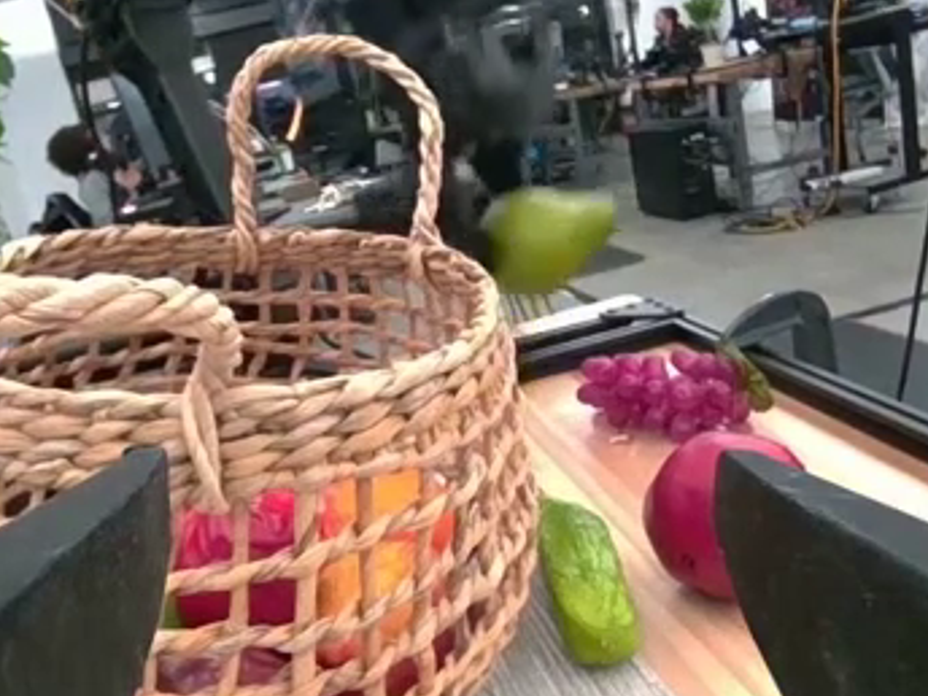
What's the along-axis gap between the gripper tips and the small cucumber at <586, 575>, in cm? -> To be level with the small cucumber at <586, 575>, the gripper must still advance 24.5 centimetres.
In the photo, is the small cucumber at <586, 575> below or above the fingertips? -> In the photo, the small cucumber at <586, 575> is below the fingertips.
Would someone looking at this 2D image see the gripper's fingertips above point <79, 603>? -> Yes.
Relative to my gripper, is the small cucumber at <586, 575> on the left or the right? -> Measured against the claw, the small cucumber at <586, 575> lies right.
